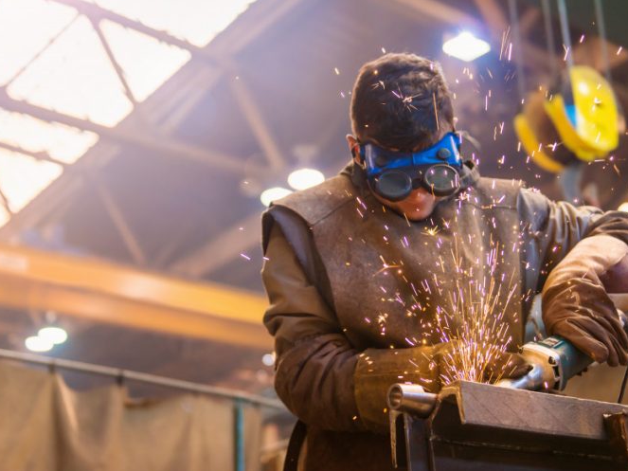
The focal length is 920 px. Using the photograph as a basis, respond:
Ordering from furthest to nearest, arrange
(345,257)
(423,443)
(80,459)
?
1. (80,459)
2. (345,257)
3. (423,443)

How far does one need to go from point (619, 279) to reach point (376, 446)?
649mm

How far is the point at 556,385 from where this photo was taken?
5.59 ft

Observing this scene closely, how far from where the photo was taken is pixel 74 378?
16.2 m

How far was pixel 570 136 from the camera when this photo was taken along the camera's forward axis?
5.20m

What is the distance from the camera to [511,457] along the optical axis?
1505 millimetres

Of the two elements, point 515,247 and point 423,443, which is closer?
point 423,443

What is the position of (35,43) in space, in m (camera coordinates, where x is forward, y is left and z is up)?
(7.97, 2.42, 1.67)

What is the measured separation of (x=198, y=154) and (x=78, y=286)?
183 centimetres

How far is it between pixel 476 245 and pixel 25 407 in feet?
9.96

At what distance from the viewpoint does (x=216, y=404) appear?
522 cm

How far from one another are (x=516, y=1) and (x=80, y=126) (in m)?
4.13

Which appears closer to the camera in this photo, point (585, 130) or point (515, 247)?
point (515, 247)

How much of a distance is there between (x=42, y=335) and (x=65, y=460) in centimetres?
755

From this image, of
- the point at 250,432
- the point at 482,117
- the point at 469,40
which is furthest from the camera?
the point at 482,117

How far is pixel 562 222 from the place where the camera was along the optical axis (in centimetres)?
217

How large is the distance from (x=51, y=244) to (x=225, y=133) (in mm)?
2570

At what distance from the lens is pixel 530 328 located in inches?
80.4

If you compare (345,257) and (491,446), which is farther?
(345,257)

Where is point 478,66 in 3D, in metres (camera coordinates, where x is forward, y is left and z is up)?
(8.63, -1.56, 1.60)

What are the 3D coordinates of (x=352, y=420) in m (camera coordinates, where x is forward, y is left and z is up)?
(1.83, -0.08, -0.37)

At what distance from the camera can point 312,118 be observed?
10.1 m

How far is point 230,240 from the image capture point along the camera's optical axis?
37.9 ft
